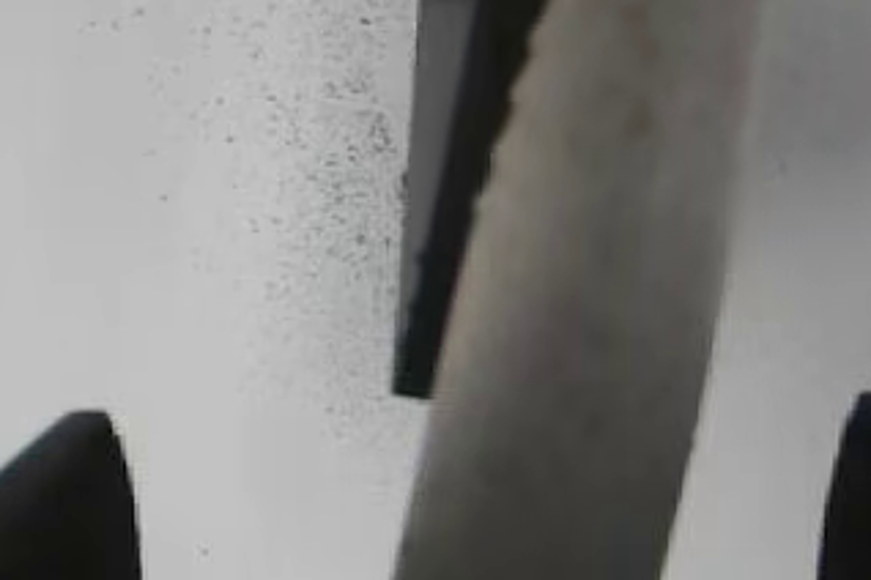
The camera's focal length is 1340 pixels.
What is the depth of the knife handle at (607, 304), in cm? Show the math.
Real size ~ 1.7 cm
Endpoints: (460, 272), (714, 328)
Size in pixels = sqrt((714 - 460)**2 + (328 - 272)**2) = 260 px
Depth = focal length * real size / size in pixels = 1340 * 1.7 / 260 = 8.8 cm
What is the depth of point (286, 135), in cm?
22.7
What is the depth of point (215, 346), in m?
0.25
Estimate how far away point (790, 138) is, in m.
0.23
